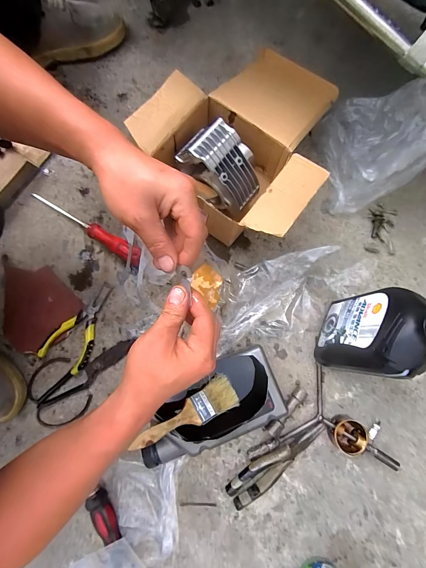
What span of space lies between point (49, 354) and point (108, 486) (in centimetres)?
23.6

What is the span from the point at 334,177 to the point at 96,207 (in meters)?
0.449

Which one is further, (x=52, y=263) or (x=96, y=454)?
(x=52, y=263)

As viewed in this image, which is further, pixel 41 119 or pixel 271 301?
pixel 271 301

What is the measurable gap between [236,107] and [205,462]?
57.7 cm

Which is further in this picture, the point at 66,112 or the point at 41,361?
the point at 41,361

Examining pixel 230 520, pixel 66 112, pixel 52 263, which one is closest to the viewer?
pixel 66 112

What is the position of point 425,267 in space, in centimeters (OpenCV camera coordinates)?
(39.6, -3.0, 54.1)

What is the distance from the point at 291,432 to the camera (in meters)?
0.472

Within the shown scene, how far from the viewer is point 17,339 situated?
48.5cm

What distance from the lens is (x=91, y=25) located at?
0.575m

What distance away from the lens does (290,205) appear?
421mm

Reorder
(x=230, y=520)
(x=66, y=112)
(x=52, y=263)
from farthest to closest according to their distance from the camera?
(x=52, y=263), (x=230, y=520), (x=66, y=112)

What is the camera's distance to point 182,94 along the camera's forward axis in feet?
1.495

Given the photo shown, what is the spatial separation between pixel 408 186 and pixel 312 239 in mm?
221

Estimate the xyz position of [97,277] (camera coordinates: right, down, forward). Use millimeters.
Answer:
(-210, -13, 527)

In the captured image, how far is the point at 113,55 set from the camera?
61.0cm

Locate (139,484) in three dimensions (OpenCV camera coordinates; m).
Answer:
(-0.117, 0.321, 0.464)

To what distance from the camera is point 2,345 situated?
1.643ft

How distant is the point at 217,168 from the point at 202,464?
465mm

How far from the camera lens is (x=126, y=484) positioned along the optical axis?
46.3 centimetres

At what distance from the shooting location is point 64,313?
500mm

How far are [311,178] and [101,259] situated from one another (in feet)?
1.258
